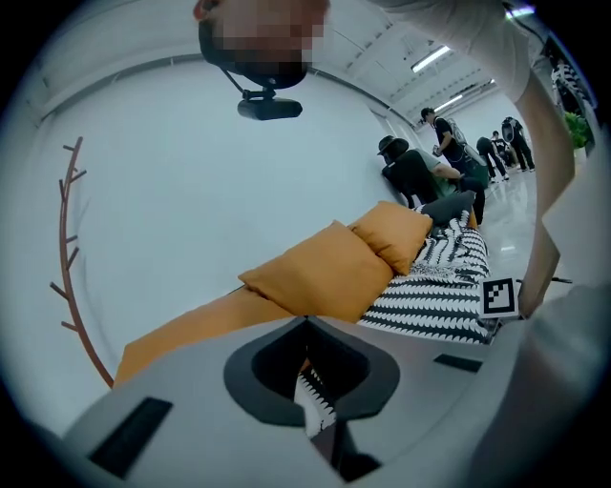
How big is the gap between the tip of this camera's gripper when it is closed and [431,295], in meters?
0.466

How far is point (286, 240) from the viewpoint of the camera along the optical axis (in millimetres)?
721

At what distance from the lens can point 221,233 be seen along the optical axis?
57.6 centimetres

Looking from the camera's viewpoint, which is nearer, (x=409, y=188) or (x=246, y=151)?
(x=246, y=151)

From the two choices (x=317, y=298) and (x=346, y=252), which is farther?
(x=346, y=252)

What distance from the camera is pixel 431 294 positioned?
0.358 meters

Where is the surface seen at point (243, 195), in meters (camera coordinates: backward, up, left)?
(-0.650, 0.239, 0.304)

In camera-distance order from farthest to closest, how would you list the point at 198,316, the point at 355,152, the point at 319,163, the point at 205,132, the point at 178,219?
the point at 355,152, the point at 319,163, the point at 205,132, the point at 178,219, the point at 198,316

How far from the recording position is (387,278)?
537 millimetres

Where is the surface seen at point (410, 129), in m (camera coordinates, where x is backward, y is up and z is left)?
(-3.770, 4.286, -3.822)

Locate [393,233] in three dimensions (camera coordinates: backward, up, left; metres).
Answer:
(-0.595, 0.049, -0.396)

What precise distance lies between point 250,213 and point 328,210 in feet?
1.560

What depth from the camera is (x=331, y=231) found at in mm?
603

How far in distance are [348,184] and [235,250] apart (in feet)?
3.002

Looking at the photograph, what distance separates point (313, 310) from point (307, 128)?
1.234 meters

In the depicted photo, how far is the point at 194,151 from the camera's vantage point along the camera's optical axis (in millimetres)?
547

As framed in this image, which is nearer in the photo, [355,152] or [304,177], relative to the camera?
[304,177]

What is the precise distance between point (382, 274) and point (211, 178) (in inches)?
34.41

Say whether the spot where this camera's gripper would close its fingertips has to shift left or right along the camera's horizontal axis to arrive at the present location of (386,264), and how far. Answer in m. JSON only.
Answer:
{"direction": "right", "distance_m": 0.331}

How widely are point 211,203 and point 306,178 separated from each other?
0.561 metres

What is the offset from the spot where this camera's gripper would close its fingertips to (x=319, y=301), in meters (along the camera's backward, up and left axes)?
(-0.299, -0.116, -0.030)

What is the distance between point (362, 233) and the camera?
0.649 m

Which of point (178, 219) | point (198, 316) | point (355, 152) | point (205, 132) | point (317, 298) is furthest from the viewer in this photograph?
point (355, 152)

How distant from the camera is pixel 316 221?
2.717 feet

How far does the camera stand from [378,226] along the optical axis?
2.101 feet

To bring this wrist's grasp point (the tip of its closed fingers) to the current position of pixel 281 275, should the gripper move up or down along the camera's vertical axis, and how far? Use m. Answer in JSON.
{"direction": "down", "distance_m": 0.046}

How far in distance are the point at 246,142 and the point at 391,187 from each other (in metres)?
1.435
